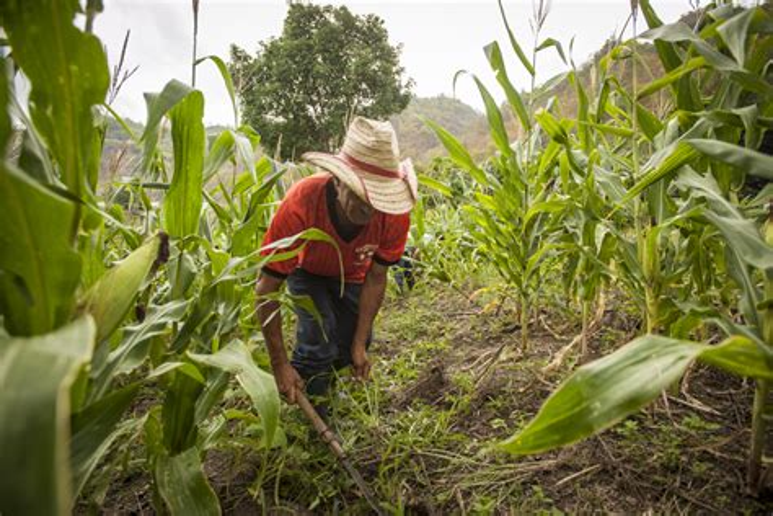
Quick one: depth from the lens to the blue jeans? That's 6.3 feet.
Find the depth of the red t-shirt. It's about 6.1 feet away.
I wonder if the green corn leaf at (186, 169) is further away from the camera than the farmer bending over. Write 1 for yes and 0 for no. 0
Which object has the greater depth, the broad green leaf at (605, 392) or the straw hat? It would be the straw hat.
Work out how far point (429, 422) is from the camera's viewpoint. Its depth is about 5.0 feet.
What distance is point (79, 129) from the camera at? Estimated at 2.5 feet.
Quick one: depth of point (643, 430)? I'd say 4.2 feet.
